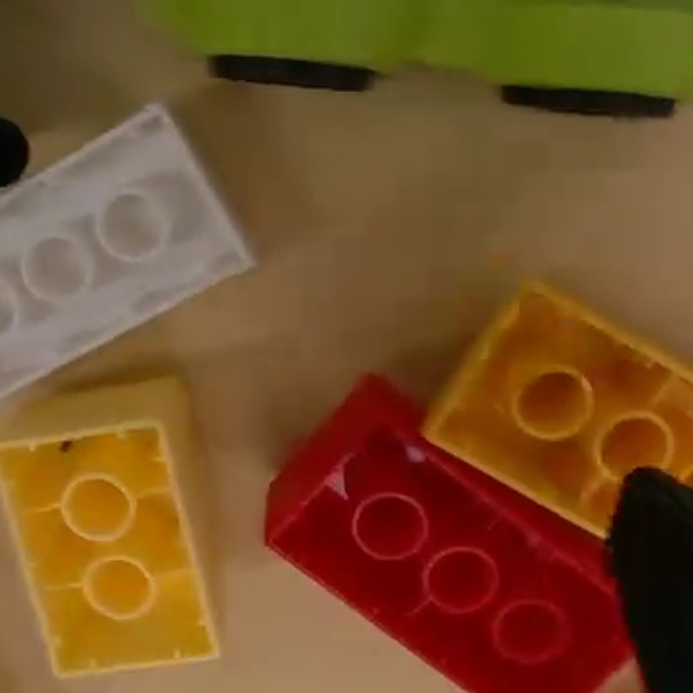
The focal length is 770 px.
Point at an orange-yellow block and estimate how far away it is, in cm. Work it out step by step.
Location: (641, 418)
Edges: (588, 529), (685, 364)
Size in pixels = sqrt((685 - 588)^2 + (529 - 364)^2) = 191 px
Physical size ≈ 3.3 cm
Depth = focal length * physical size / size in pixels = 770 * 3.3 / 191 = 13.3 cm
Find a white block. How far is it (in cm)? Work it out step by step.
Location: (63, 262)
Edges: (13, 188), (106, 342)
Size in pixels = sqrt((106 - 13)^2 + (342 - 188)^2) = 180 px
Physical size ≈ 3.3 cm
Depth = focal length * physical size / size in pixels = 770 * 3.3 / 180 = 14.1 cm
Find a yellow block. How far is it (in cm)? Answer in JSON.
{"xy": [98, 526], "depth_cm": 14.3}
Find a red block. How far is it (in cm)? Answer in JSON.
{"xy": [455, 559], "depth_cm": 13.8}
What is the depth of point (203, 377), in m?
0.16
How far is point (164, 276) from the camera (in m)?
0.15
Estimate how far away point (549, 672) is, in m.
0.14
